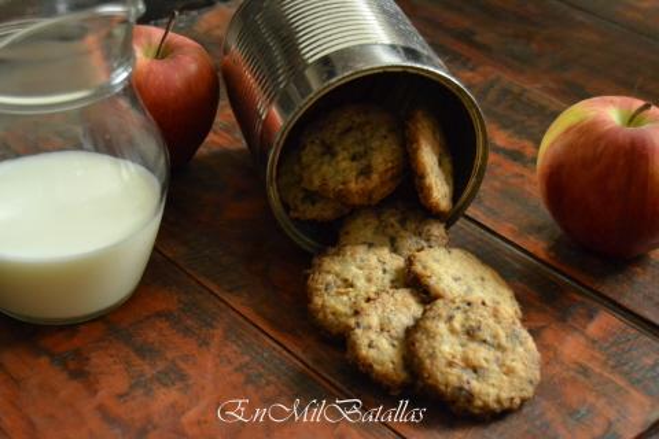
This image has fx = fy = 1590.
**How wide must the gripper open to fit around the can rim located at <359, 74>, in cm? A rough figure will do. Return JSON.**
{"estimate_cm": 10}

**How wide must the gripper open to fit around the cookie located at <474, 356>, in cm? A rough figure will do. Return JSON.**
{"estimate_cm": 6}

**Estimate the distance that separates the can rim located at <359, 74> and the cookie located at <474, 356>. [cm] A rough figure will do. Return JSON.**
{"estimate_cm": 13}

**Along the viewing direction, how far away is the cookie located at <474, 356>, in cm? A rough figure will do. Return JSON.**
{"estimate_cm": 66}

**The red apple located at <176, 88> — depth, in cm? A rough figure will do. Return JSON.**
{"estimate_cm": 76}

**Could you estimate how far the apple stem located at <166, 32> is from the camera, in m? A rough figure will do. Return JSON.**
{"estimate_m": 0.77}

